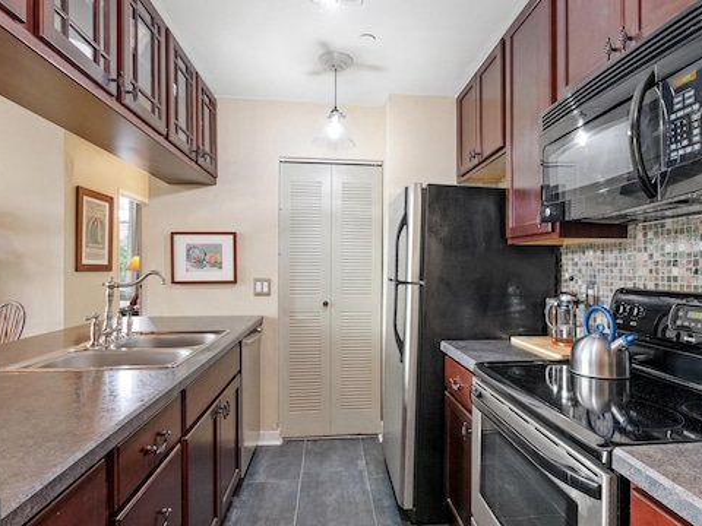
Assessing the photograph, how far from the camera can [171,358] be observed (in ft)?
6.20

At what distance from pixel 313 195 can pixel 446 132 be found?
3.39 ft

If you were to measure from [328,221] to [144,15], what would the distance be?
1.64 meters

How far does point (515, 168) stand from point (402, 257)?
687mm

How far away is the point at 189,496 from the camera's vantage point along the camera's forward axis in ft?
5.07

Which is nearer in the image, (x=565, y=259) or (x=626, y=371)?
(x=626, y=371)

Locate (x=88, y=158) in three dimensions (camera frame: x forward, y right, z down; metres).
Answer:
(3.57, -2.03, -0.82)

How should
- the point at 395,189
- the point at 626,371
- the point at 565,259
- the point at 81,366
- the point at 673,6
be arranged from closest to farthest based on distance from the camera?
the point at 673,6 < the point at 626,371 < the point at 81,366 < the point at 565,259 < the point at 395,189

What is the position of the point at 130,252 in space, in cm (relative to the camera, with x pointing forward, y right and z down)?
(473, -228, -12)

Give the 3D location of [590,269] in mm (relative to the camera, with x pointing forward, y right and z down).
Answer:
(1880, 1076, 29)

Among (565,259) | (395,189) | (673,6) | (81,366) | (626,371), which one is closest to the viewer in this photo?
(673,6)

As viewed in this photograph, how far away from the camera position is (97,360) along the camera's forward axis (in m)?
1.83

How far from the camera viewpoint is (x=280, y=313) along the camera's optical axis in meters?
3.15

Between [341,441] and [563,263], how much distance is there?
1.95 m

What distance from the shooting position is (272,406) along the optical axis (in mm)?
3113

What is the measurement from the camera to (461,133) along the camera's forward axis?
278 centimetres

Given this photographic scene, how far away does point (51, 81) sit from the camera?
1.40 metres

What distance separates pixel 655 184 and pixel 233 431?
2.09 metres

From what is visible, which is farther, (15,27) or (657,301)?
(657,301)

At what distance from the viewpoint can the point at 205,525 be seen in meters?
1.76

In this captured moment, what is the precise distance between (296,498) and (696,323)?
2.04 m

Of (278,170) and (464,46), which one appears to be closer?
(464,46)

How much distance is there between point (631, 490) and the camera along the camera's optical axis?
2.56ft
